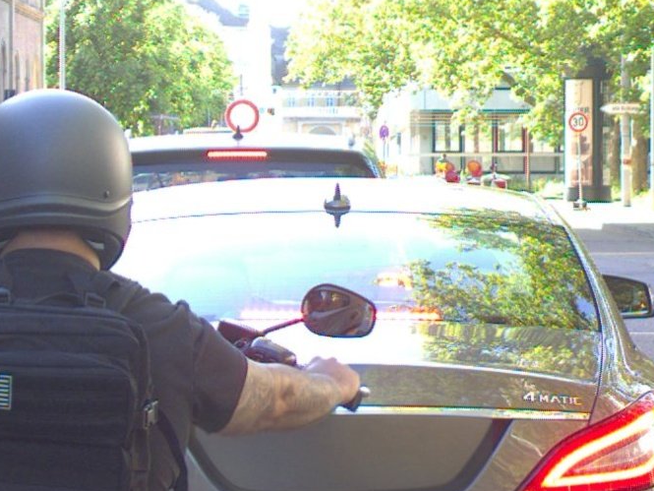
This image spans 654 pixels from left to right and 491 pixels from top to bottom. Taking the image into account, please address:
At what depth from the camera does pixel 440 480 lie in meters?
8.01

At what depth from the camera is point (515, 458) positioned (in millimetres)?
8006

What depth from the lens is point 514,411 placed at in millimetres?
8005

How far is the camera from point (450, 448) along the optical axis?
26.2ft

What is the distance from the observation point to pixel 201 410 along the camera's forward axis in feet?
16.6

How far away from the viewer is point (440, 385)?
796 centimetres

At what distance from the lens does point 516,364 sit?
8067mm

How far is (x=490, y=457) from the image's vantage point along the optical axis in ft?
26.1

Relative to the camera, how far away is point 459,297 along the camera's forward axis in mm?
8839
